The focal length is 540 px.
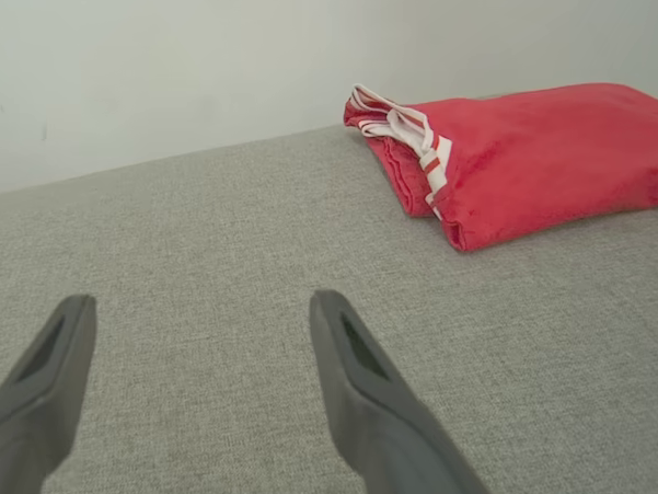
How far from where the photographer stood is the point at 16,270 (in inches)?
10.84

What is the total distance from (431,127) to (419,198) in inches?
1.94

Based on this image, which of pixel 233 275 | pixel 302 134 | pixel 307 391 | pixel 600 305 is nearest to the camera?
pixel 307 391

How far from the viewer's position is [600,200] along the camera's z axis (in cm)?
28.6

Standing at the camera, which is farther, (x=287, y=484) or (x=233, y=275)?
(x=233, y=275)

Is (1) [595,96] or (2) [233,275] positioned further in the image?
(1) [595,96]

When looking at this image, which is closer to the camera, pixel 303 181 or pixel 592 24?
pixel 303 181

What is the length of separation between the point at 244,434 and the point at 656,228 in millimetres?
223

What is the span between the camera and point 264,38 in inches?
21.85

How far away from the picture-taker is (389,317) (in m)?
0.235

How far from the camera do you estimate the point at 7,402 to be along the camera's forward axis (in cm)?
7.0

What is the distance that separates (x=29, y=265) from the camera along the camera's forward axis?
27.9cm

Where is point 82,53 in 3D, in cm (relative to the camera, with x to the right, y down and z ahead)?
(-24.5, -19.7, 51.4)

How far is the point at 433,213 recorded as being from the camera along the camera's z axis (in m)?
0.299

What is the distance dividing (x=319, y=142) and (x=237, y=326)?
0.725ft

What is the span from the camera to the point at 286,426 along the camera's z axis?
0.620 feet

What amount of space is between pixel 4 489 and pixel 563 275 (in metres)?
0.243

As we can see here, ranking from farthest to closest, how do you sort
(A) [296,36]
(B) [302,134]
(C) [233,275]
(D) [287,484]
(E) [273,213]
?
(A) [296,36], (B) [302,134], (E) [273,213], (C) [233,275], (D) [287,484]

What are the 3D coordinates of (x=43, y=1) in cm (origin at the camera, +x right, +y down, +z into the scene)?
(-27.2, -23.8, 48.5)

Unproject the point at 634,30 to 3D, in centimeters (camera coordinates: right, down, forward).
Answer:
(32.0, -23.0, 64.8)

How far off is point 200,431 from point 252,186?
0.638ft

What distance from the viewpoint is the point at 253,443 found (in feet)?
0.601

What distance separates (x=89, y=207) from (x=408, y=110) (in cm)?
21.7
